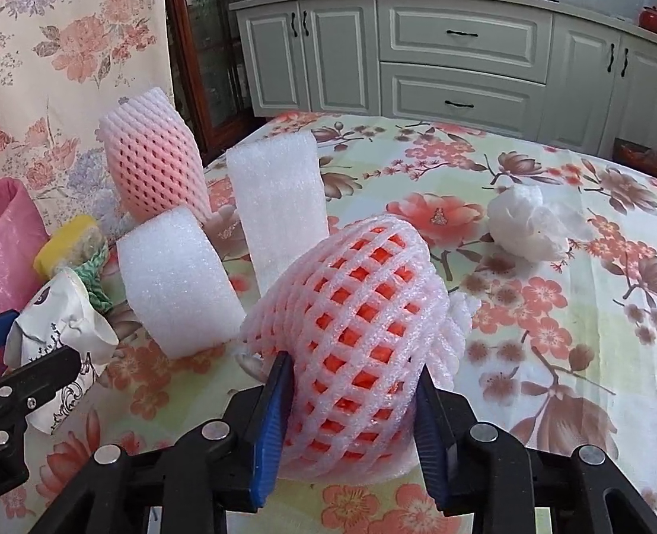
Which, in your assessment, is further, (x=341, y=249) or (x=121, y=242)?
(x=121, y=242)

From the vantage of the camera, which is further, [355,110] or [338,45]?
[355,110]

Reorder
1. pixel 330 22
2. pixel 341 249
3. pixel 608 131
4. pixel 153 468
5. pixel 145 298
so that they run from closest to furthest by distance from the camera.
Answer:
pixel 153 468, pixel 341 249, pixel 145 298, pixel 608 131, pixel 330 22

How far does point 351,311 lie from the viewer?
10.2 cm

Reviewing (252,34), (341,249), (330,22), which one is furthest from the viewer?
(252,34)

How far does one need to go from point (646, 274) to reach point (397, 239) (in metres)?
0.228

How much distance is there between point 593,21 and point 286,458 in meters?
1.620

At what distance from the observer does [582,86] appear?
3.531 feet

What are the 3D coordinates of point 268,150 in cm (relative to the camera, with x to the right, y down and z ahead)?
(-3.4, -6.6, 19.8)

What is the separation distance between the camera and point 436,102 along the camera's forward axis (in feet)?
4.773

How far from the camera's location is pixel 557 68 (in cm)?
109.1

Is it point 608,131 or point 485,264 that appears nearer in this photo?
point 485,264

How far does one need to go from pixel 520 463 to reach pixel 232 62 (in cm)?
235.8

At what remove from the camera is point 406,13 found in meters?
1.235

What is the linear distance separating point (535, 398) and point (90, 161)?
0.655 m

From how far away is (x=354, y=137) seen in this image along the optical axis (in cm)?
38.4

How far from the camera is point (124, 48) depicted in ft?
1.574

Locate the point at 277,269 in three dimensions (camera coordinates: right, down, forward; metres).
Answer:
(-0.031, 0.002, 0.223)

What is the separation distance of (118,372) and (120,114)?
0.187m

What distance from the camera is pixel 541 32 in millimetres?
1028

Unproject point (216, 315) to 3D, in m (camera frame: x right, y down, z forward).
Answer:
(-0.058, 0.025, 0.181)

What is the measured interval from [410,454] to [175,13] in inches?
77.96

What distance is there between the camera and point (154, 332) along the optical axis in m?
0.168
